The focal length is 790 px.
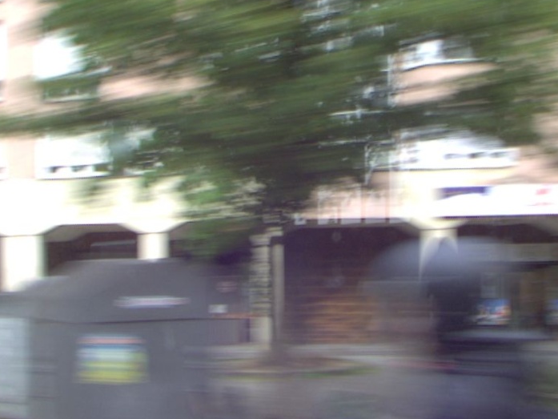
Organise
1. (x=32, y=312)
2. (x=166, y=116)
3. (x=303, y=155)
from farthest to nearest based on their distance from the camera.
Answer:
(x=303, y=155) > (x=32, y=312) > (x=166, y=116)

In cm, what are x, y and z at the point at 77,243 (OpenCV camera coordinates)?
(-631, 105, 2447)

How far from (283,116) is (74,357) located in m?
2.76

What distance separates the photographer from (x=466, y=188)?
20.9m

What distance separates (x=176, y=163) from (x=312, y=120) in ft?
4.16

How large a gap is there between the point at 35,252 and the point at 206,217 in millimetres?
8470

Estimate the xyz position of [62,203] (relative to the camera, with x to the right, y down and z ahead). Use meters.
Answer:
(-6.10, -0.13, 22.10)

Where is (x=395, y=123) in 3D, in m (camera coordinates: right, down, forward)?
(1.18, -0.82, 8.12)

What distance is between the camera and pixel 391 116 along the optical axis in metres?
7.47

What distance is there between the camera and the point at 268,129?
7.14 meters

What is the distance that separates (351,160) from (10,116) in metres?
3.07

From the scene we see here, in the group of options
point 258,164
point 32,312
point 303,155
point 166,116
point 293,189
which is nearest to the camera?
point 166,116

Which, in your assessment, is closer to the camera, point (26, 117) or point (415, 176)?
point (26, 117)

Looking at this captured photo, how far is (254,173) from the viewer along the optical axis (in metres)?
8.71

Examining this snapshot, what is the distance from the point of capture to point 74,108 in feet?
21.8

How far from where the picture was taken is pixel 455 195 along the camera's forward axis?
2089cm

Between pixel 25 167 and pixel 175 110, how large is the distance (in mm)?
17263

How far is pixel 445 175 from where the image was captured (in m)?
21.1

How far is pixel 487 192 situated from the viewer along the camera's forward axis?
2079 cm

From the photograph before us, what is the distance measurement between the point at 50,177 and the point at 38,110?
631 inches

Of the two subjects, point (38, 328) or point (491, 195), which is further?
point (491, 195)

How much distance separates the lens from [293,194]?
7335 mm

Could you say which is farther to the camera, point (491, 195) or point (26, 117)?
point (491, 195)
